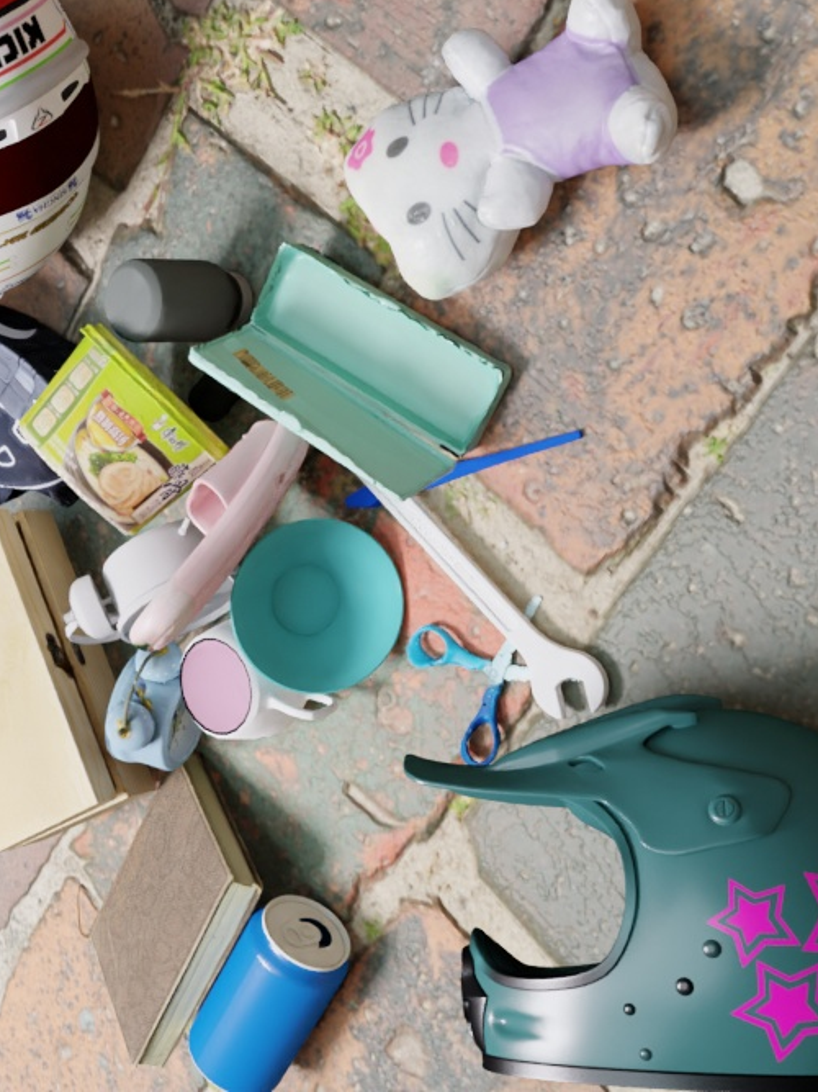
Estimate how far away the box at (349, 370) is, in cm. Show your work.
Endpoints: (250, 313), (473, 447)
Physical span ≈ 17.1 cm
Span in the image = √((473 − 250)² + (447 − 313)²) = 260 px
Focal length ≈ 1500 px
Distance from the camera = focal length × physical span ÷ span in the image = 1500 × 17.1 ÷ 260 = 98.7 cm
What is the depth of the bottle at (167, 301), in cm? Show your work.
Endpoints: (99, 299), (253, 299)
Physical span ≈ 11.1 cm
Span in the image = 253 − 99 = 154 px
Distance from the camera = focal length × physical span ÷ span in the image = 1500 × 11.1 ÷ 154 = 108.1 cm
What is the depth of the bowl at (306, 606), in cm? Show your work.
Endpoints: (228, 606), (405, 606)
Physical span ≈ 12.4 cm
Span in the image = 405 − 228 = 177 px
Distance from the camera = focal length × physical span ÷ span in the image = 1500 × 12.4 ÷ 177 = 105.1 cm
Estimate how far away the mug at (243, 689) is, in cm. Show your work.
Endpoints: (198, 633), (313, 720)
Physical span ≈ 10.5 cm
Span in the image = √((313 − 198)² + (720 − 633)²) = 144 px
Distance from the camera = focal length × physical span ÷ span in the image = 1500 × 10.5 ÷ 144 = 109.4 cm
